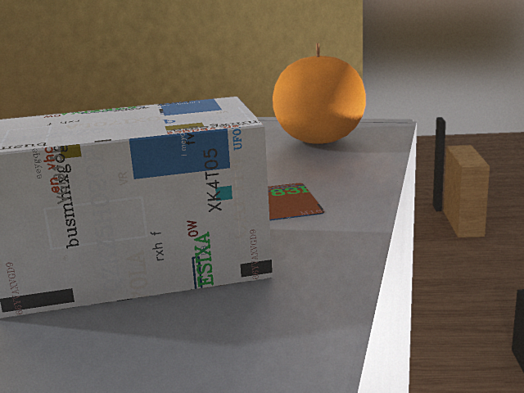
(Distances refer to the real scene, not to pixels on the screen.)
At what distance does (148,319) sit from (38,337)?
1.77 inches

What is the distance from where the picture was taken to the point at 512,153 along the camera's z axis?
180.07 inches

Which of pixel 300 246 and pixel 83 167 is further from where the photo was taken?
pixel 300 246

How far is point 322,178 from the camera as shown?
17.53 inches

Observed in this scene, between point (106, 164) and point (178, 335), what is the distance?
3.00 inches

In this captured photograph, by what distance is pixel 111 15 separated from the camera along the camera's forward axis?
12.002ft

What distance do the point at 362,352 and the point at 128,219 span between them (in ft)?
0.370

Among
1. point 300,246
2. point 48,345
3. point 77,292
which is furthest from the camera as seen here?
point 300,246

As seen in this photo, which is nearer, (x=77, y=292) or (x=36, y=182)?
(x=36, y=182)

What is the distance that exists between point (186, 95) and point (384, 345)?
3949mm

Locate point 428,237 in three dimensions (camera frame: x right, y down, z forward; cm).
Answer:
(83.6, 20.3, 338.7)

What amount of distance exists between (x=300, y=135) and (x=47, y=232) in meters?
0.255

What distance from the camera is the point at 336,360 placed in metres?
0.252

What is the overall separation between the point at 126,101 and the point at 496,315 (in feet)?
7.558

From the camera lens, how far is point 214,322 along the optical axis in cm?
28.2

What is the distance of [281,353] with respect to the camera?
25.8 centimetres

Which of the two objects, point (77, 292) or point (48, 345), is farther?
point (77, 292)

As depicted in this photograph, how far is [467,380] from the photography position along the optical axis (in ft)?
7.517

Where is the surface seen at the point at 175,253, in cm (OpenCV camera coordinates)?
(-3.8, 2.5, 30.1)

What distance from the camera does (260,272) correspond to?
31.3cm

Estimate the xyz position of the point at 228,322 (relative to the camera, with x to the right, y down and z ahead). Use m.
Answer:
(-0.014, 0.052, 0.282)

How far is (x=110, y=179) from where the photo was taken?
28.3 centimetres

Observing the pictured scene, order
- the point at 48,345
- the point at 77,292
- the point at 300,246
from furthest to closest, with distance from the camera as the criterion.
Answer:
1. the point at 300,246
2. the point at 77,292
3. the point at 48,345
